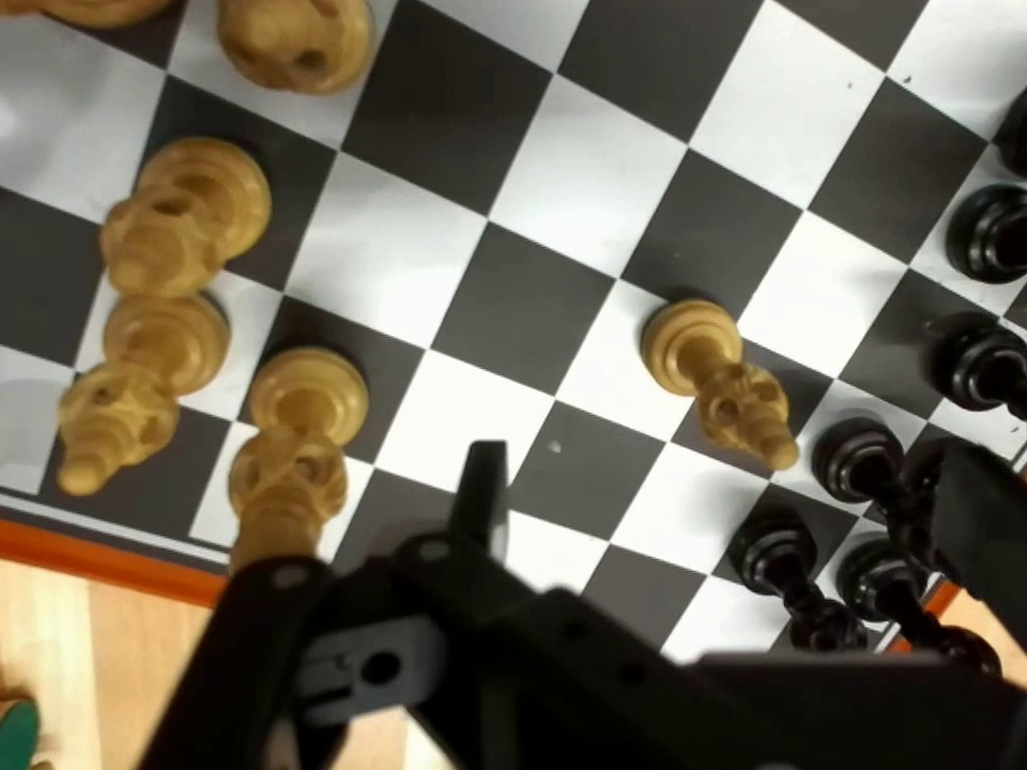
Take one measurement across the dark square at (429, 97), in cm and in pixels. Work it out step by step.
Actual span ~ 3.8 cm
Endpoints: (372, 71), (521, 140)
Apparent span = sqrt((521 - 372)**2 + (140 - 71)**2) = 164 px
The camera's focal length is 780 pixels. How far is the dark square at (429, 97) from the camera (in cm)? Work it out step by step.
Depth = focal length * actual span / apparent span = 780 * 3.8 / 164 = 18.1 cm
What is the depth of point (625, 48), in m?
0.193
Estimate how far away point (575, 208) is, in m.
0.207
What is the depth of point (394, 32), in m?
0.182
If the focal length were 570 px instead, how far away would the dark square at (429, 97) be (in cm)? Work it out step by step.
Depth = focal length * actual span / apparent span = 570 * 3.8 / 164 = 13.2 cm
